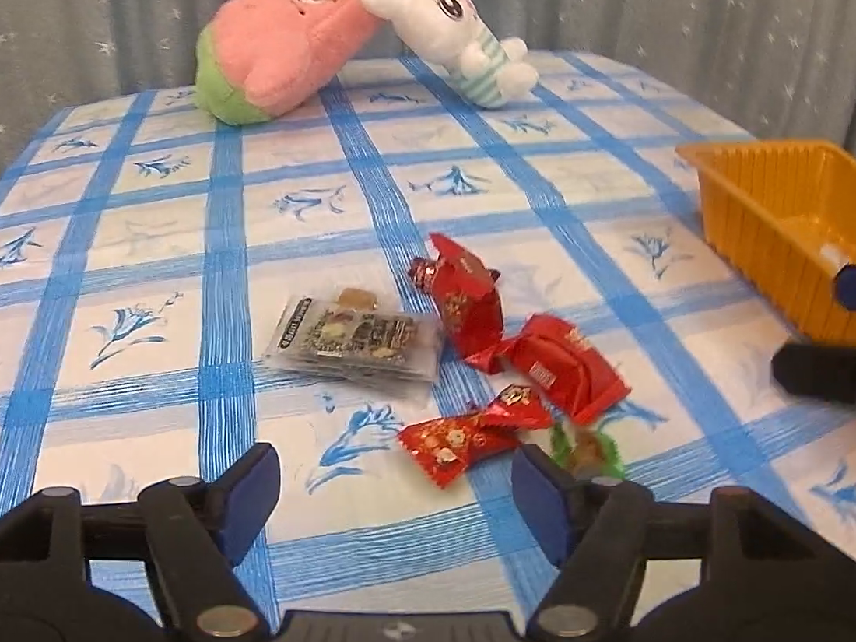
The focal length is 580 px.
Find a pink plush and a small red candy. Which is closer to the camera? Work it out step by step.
Pink plush: pixel (272, 43), depth ≈ 48.0 cm
Small red candy: pixel (549, 349), depth ≈ 27.8 cm
Compare the depths: 27.8 < 48.0
Closer: small red candy
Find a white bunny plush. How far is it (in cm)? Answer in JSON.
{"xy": [433, 15], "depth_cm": 49.2}
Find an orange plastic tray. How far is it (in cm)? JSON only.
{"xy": [795, 243], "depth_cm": 27.9}
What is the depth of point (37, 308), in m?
0.333
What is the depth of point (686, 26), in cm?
82.8
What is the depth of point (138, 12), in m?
0.652
